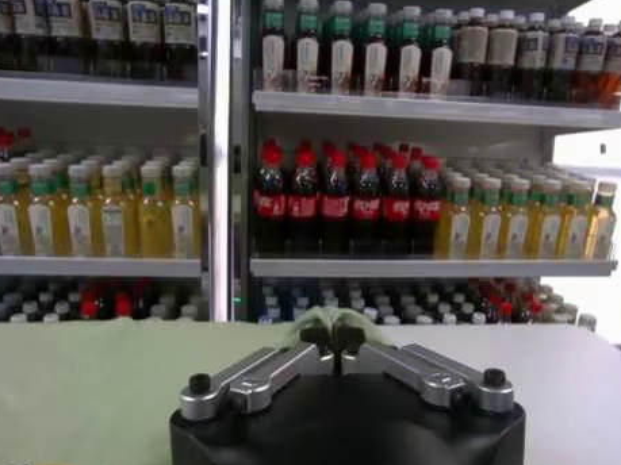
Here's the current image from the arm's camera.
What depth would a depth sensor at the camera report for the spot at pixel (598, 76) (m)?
1.018m
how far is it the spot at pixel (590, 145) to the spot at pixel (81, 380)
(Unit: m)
1.471m
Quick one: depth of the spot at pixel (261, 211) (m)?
0.971m
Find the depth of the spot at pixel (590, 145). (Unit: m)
1.342m
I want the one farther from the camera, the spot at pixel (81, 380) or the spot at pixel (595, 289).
the spot at pixel (595, 289)
